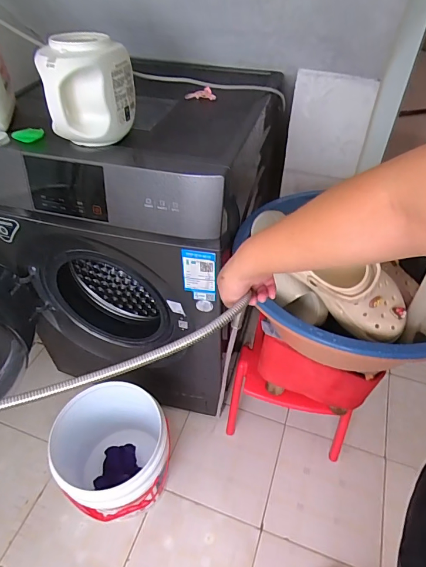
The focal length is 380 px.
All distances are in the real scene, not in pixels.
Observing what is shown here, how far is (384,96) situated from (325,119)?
150 mm

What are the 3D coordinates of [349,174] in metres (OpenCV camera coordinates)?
(0.399, -0.320, 1.115)

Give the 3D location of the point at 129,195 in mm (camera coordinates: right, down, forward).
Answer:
(-149, -157, 677)

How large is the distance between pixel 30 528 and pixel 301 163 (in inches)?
49.41

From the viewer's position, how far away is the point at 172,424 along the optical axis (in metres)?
1.202

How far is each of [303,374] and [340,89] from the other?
2.348ft

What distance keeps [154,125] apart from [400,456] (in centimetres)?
113.8

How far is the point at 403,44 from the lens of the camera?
0.821 meters

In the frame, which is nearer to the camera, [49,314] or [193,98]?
[193,98]

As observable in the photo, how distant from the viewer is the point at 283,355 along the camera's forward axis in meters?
0.829

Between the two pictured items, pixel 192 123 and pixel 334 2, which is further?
pixel 192 123

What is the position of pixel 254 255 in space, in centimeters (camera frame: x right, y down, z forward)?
(4.9, -3.4, 44.9)

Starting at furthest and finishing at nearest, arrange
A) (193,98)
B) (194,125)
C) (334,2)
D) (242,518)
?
1. (242,518)
2. (193,98)
3. (194,125)
4. (334,2)

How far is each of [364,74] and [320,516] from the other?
3.697 ft

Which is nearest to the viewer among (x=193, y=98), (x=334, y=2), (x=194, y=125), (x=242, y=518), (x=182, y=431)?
(x=334, y=2)

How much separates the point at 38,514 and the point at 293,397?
77.0 centimetres

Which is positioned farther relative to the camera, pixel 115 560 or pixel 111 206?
pixel 115 560

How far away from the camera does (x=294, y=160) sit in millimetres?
1101

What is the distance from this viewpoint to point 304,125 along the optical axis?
1053 mm

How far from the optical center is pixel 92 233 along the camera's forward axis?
0.761m

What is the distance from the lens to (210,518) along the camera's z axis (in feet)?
3.378

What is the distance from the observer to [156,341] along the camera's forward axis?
994mm

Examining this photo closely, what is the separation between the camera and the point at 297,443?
1.163m
